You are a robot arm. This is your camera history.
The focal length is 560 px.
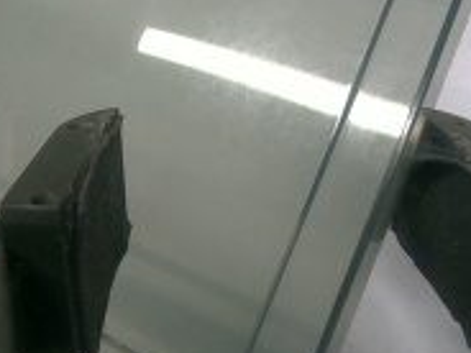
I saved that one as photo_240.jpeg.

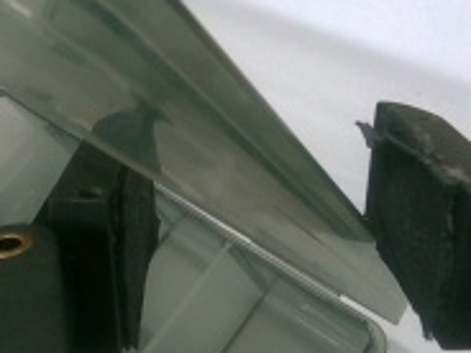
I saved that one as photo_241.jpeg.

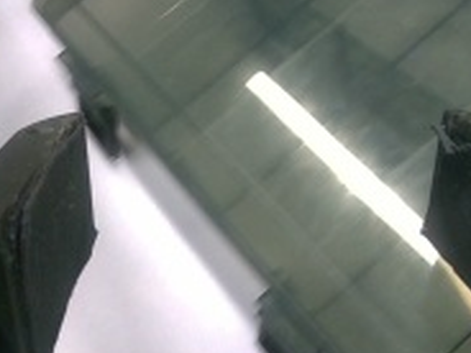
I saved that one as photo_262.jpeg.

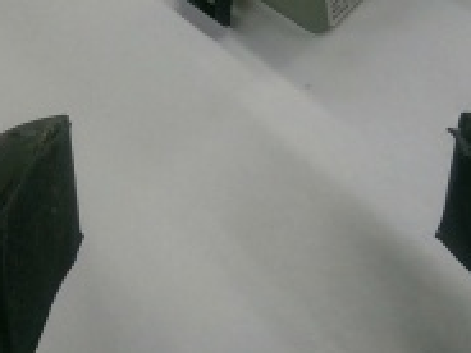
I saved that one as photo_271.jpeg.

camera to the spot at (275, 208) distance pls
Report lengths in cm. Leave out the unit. 14.5
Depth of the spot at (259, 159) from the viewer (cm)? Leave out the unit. 15.2
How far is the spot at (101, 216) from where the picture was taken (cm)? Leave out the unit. 15.7
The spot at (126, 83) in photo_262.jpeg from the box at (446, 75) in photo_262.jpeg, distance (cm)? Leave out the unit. 11.0
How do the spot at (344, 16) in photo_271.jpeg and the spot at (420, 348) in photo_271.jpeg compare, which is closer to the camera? spot at (420, 348) in photo_271.jpeg
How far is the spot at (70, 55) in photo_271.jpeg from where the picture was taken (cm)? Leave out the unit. 18.8
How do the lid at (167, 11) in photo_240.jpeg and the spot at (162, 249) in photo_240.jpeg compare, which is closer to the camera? spot at (162, 249) in photo_240.jpeg
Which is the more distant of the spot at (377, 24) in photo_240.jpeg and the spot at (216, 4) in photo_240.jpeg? spot at (216, 4) in photo_240.jpeg
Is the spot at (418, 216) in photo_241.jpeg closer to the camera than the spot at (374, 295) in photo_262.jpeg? yes
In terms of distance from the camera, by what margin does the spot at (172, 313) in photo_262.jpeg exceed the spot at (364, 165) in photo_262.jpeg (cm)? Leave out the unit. 4.1
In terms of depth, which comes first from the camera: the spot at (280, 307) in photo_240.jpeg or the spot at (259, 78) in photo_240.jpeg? spot at (280, 307) in photo_240.jpeg
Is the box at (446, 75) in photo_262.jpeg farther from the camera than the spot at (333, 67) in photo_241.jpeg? no
